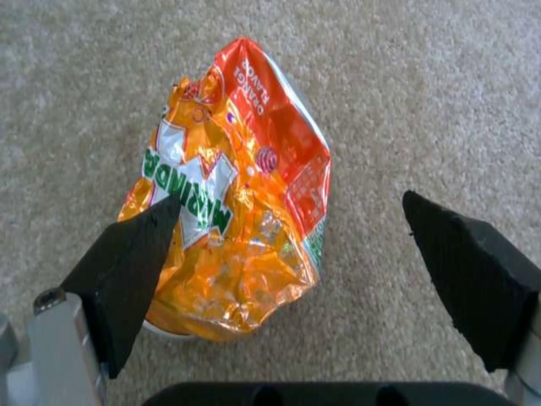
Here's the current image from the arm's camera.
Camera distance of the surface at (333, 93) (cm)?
about 18.1 centimetres

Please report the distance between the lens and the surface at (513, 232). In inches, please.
about 6.3 inches

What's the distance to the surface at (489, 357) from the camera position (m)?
about 0.081 metres

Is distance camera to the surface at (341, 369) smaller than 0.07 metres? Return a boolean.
false

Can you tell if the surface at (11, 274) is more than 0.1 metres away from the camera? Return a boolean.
true

